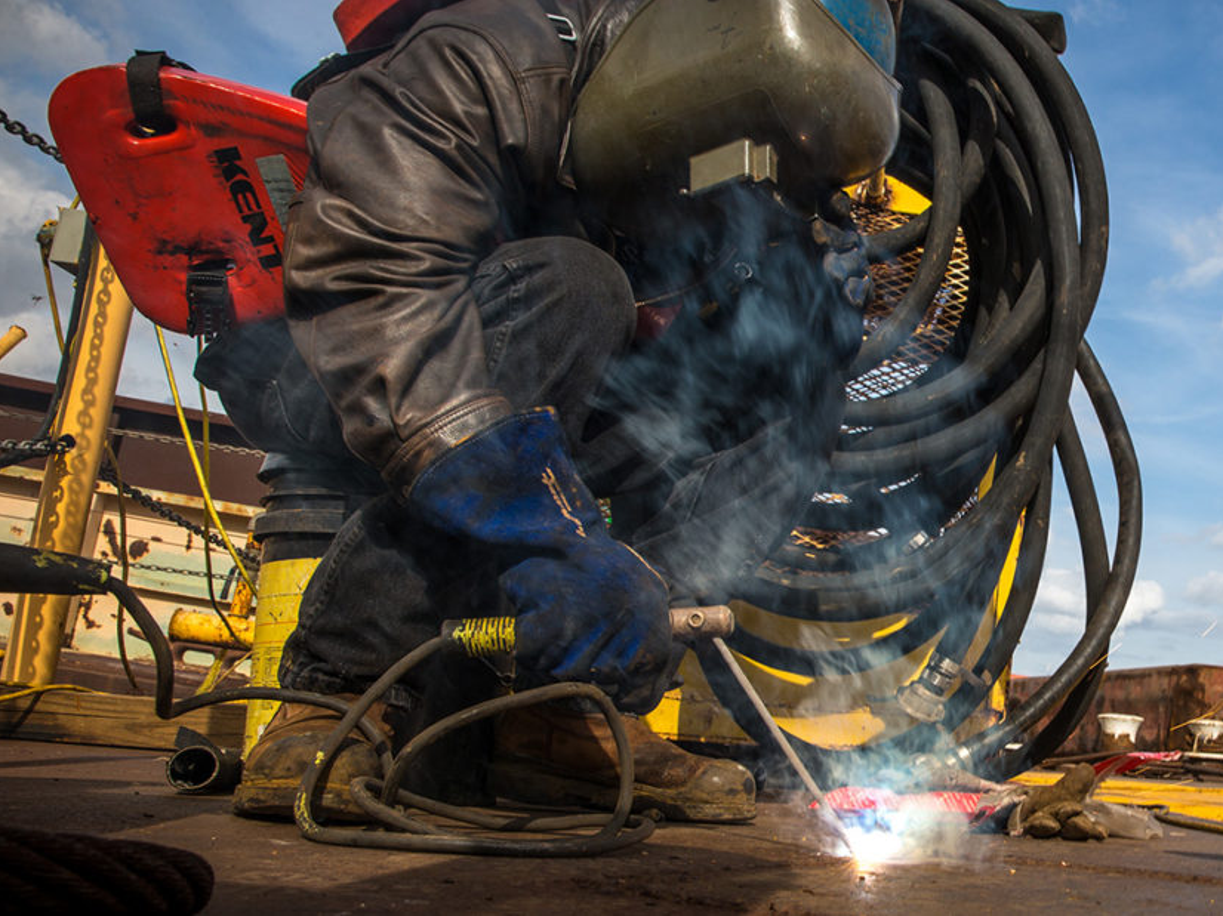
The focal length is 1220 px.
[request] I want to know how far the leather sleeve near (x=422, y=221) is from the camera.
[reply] About 4.3 feet
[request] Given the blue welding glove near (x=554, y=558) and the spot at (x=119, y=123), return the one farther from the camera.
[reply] The spot at (x=119, y=123)
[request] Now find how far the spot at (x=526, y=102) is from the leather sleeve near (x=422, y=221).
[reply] About 0.7 feet
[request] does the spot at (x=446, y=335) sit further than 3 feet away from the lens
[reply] Yes
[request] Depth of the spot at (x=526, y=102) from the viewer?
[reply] About 4.7 feet
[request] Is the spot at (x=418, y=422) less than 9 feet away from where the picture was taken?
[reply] Yes
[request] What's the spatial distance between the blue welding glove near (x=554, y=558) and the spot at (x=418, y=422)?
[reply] About 0.6 feet
